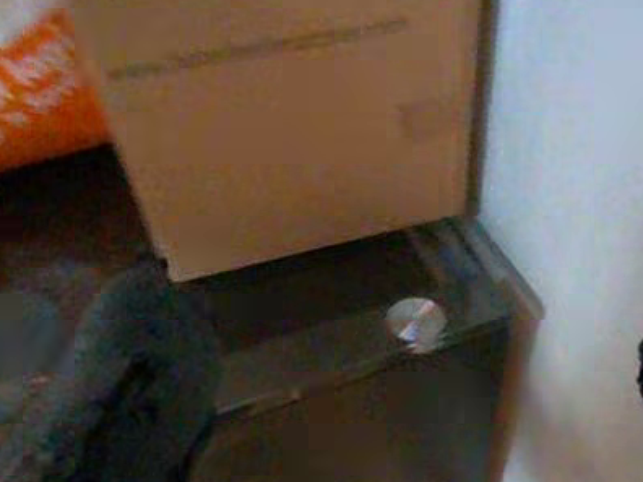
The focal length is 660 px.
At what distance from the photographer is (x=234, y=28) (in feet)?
0.908

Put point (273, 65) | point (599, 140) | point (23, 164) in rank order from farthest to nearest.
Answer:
point (23, 164), point (273, 65), point (599, 140)

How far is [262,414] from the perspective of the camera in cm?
31.8

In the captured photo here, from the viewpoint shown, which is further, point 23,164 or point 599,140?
point 23,164

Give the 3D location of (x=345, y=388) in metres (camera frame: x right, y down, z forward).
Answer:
(0.012, 0.075, 0.326)

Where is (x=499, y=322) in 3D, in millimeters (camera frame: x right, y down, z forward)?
(94, 43, 333)

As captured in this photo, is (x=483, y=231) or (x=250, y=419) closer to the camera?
(x=250, y=419)

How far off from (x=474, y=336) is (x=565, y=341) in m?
0.047

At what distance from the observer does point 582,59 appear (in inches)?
9.78

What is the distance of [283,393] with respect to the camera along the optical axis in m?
0.314

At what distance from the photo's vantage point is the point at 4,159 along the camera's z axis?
425 millimetres

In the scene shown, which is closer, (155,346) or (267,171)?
(155,346)

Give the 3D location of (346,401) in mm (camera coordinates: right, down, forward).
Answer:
(14, 84, 335)

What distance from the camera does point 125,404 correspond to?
7.1cm

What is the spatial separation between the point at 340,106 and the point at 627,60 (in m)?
0.133

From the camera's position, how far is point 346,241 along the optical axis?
373 millimetres

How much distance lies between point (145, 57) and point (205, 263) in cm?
12.0

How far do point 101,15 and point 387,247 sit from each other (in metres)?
0.181

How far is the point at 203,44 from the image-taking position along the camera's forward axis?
27.8cm

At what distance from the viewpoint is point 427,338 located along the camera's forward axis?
32.5 centimetres

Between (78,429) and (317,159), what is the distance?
27.3cm

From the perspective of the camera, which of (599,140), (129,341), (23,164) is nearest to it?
(129,341)

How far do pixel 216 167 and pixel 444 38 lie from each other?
0.404 ft
